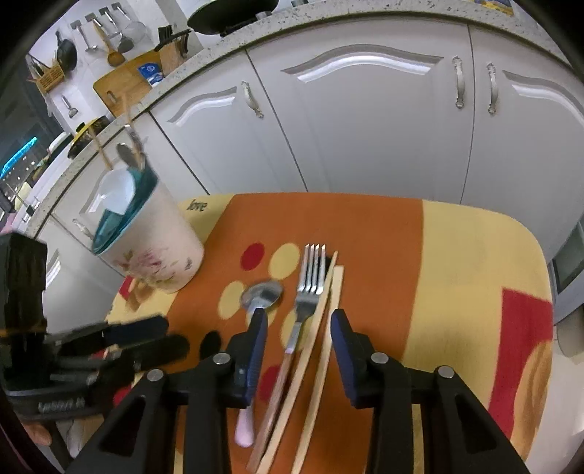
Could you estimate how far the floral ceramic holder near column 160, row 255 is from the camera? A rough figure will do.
212 millimeters
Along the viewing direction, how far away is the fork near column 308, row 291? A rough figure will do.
197 millimeters
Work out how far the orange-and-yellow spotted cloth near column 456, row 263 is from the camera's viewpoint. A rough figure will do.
162 millimeters
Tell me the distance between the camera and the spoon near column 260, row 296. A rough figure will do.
212 millimeters
